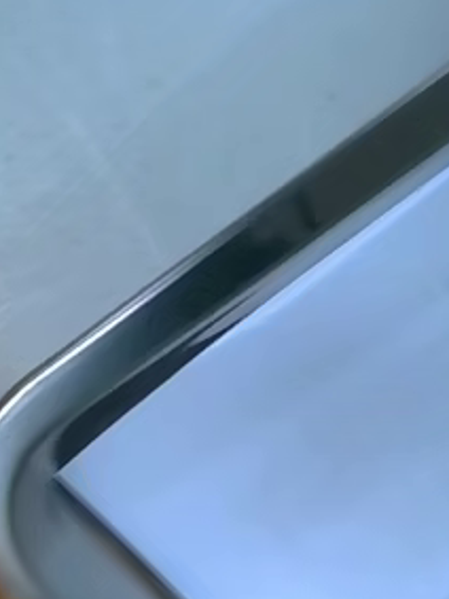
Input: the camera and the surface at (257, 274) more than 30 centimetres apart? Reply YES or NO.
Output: NO.
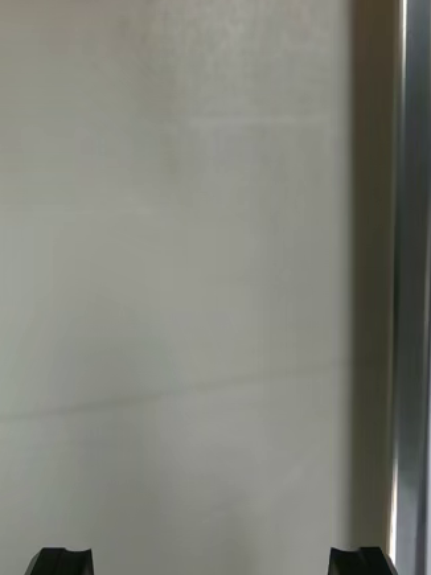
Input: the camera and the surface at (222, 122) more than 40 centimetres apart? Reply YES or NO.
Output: NO.
